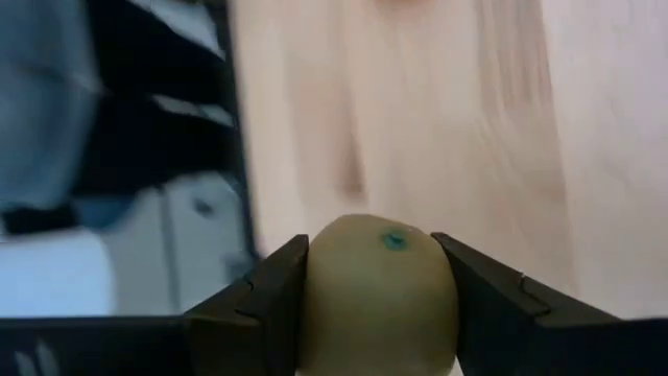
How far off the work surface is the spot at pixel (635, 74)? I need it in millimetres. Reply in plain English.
Its height is 0mm.

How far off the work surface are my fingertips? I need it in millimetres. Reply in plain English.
The tips are 71mm up.

